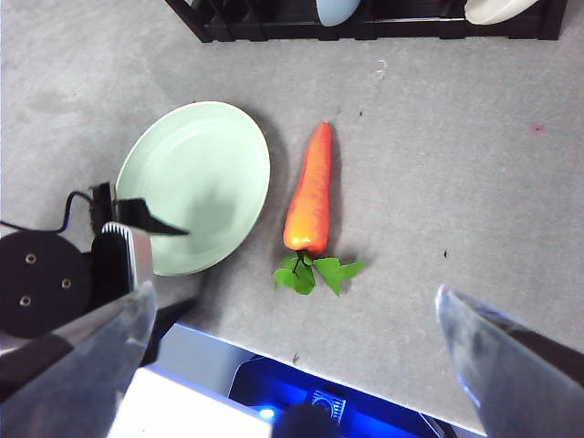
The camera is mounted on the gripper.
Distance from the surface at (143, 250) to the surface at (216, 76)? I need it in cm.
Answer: Best guess: 28.7 centimeters.
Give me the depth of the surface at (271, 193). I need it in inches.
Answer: I'd say 17.2 inches.
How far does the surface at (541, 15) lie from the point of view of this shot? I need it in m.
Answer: Estimated at 0.357 meters.
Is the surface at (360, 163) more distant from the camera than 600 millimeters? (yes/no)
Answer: no
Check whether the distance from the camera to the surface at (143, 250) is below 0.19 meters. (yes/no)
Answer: no
